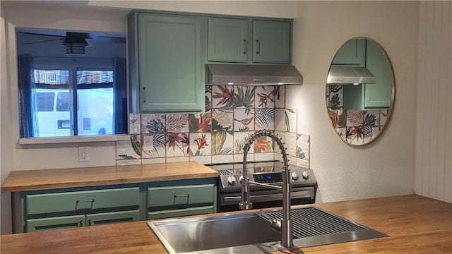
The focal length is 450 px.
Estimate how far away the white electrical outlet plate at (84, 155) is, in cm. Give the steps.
Opposite edges: (83, 146), (83, 162)
Actual size ≈ 12.3 cm
Apparent size = 162 − 146 = 16 px
Distance from the camera = focal length × actual size / apparent size = 450 × 12.3 / 16 = 345.9 cm
